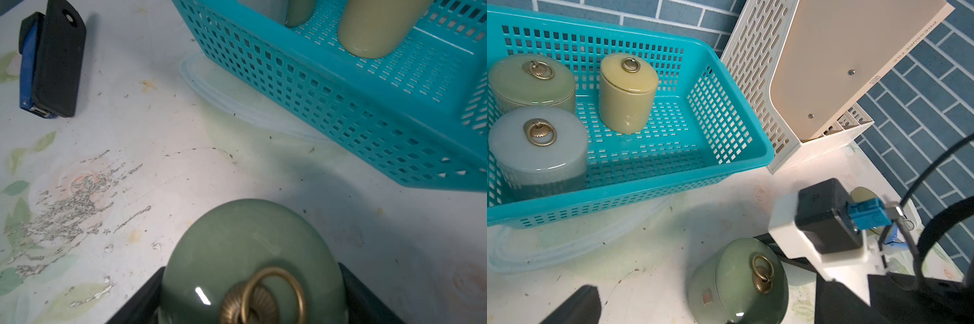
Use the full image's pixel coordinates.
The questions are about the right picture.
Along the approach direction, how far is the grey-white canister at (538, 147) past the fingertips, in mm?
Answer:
Approx. 135mm.
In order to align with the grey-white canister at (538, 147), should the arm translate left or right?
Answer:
For the grey-white canister at (538, 147), it's left.
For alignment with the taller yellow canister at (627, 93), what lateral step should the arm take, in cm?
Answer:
My estimate is 11.2cm left.
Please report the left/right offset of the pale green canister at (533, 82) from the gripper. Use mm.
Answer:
Approximately 193mm left.
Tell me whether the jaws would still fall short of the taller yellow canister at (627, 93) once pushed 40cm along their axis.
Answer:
no
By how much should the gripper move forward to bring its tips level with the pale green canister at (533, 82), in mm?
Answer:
Roughly 199mm ahead of the tips.
